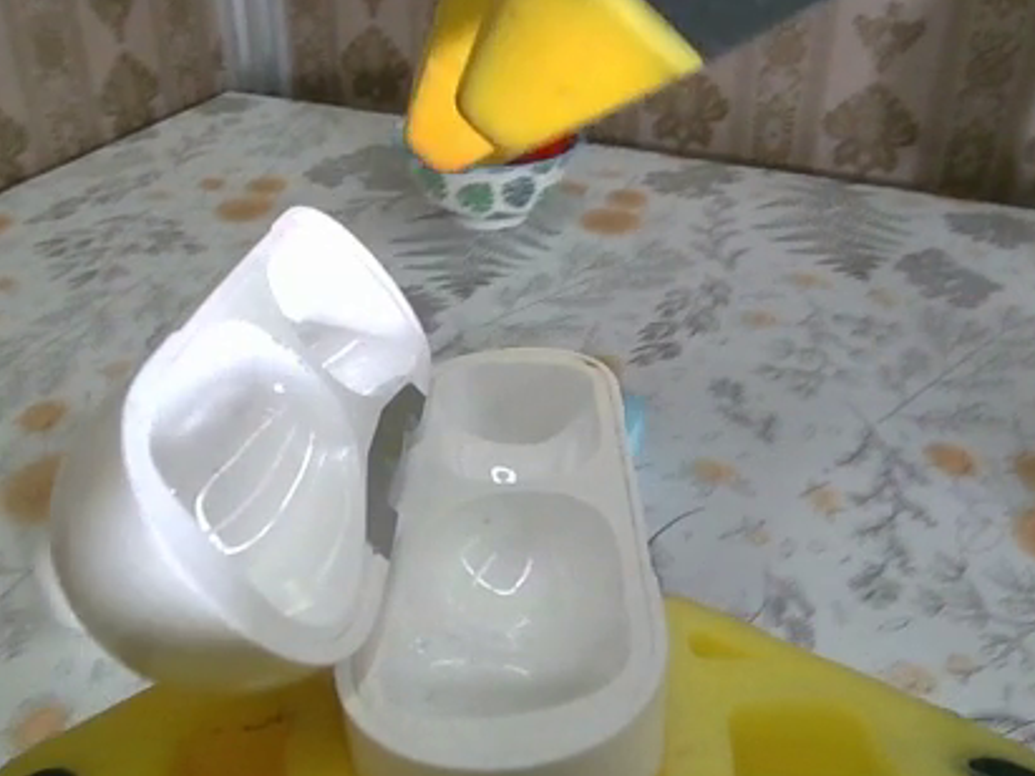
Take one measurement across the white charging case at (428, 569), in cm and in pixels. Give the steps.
True size ≈ 4.1 cm
Endpoints: (163, 344), (658, 765)
Apparent size = √((658 − 163)² + (765 − 344)²) = 650 px
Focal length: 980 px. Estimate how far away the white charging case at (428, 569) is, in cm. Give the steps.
Distance from the camera = focal length × true size / apparent size = 980 × 4.1 / 650 = 6.2 cm
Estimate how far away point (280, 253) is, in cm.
9.1
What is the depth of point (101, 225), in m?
0.63
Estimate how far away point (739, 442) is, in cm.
43.0
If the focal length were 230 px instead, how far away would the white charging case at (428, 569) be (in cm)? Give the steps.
Distance from the camera = focal length × true size / apparent size = 230 × 4.1 / 650 = 1.5 cm
